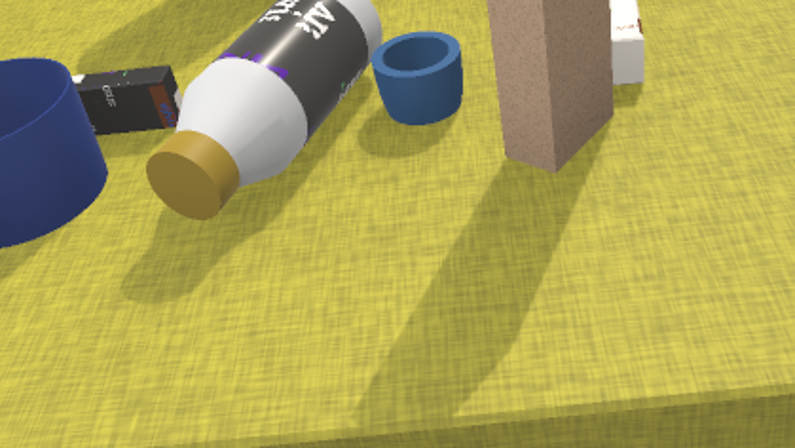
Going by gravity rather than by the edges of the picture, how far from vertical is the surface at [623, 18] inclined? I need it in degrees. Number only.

90

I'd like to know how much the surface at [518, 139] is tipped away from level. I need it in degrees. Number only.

90

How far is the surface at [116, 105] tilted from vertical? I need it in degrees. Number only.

0

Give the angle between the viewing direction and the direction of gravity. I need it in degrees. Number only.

51

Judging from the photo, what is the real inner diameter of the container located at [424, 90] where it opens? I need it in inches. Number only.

1

